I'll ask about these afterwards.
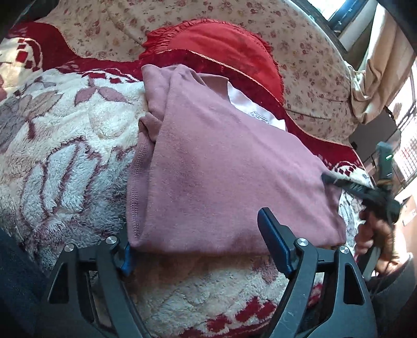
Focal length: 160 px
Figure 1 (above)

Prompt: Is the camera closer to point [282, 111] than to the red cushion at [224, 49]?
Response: No

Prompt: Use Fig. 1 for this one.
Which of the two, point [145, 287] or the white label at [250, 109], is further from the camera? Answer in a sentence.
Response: Of point [145, 287] and the white label at [250, 109], the one with the larger depth is the white label at [250, 109].

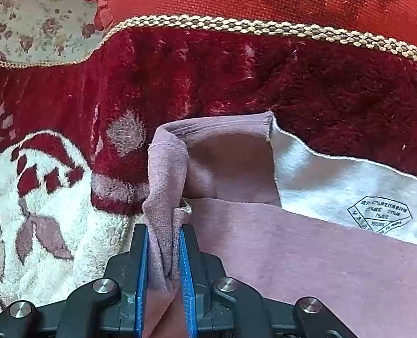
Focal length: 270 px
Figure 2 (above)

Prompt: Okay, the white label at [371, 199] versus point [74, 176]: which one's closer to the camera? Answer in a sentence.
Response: Weighing the white label at [371, 199] against point [74, 176] for camera distance, the nearer is the white label at [371, 199].

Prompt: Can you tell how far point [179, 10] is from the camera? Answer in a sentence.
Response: In camera coordinates, point [179, 10] has a depth of 15.7 cm.

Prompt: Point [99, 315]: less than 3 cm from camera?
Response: No

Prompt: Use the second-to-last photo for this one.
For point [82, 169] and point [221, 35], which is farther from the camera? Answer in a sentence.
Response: Depth comparison of point [82, 169] and point [221, 35]: the farther is point [221, 35].

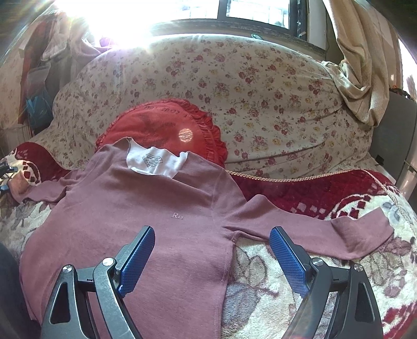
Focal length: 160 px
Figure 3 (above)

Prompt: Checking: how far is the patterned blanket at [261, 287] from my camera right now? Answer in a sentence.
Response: Along the camera's viewing axis, the patterned blanket at [261, 287] is 18.0 cm out.

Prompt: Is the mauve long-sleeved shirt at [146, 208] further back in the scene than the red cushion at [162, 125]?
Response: No

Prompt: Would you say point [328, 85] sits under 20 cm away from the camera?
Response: No

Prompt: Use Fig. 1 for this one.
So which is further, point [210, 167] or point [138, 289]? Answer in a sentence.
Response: Of point [210, 167] and point [138, 289], the more distant from the viewpoint is point [210, 167].

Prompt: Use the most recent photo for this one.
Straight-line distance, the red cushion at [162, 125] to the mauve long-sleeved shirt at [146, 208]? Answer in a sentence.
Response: The distance from the red cushion at [162, 125] to the mauve long-sleeved shirt at [146, 208] is 21.4 cm.

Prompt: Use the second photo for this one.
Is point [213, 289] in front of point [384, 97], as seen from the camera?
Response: Yes

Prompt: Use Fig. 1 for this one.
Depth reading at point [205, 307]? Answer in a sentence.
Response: The distance from the camera to point [205, 307] is 9.5 cm.

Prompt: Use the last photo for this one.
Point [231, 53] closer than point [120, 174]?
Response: No

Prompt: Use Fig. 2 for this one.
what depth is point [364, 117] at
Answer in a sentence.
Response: The distance from the camera to point [364, 117] comes out to 13.5 cm.

